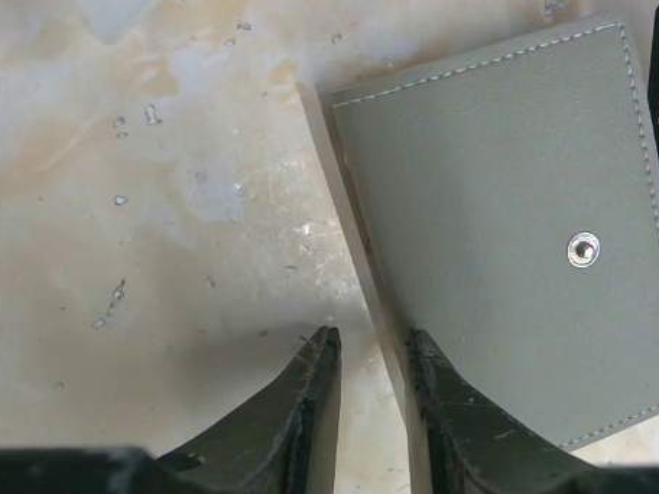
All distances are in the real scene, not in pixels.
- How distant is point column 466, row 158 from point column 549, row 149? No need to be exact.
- 2 cm
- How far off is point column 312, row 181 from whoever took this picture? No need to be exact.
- That's 15 cm.
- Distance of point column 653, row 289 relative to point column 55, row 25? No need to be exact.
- Around 15 cm.
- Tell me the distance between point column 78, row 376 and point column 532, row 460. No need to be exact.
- Straight line: 10 cm.
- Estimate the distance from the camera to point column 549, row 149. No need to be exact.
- Estimated at 14 cm.
